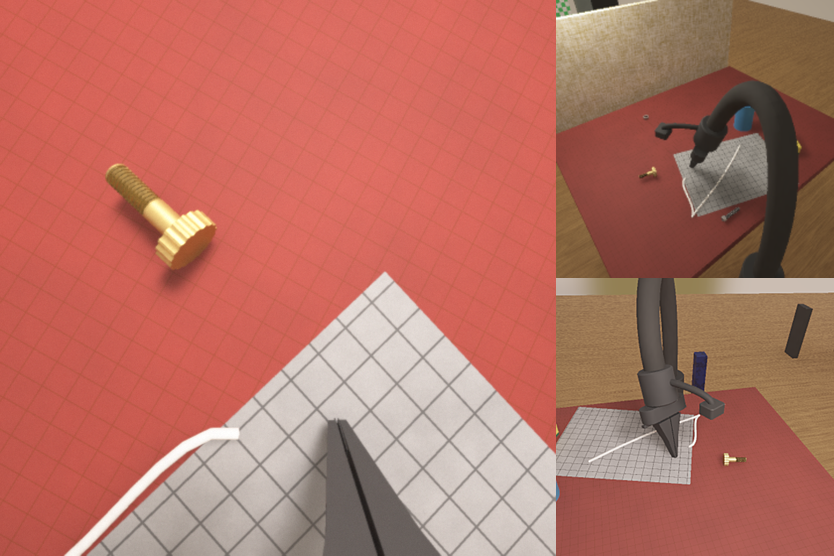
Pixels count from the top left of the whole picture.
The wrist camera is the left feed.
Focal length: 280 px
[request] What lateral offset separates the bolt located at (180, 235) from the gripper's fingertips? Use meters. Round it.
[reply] left 0.07 meters
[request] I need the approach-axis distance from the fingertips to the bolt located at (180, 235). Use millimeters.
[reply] 6 millimeters
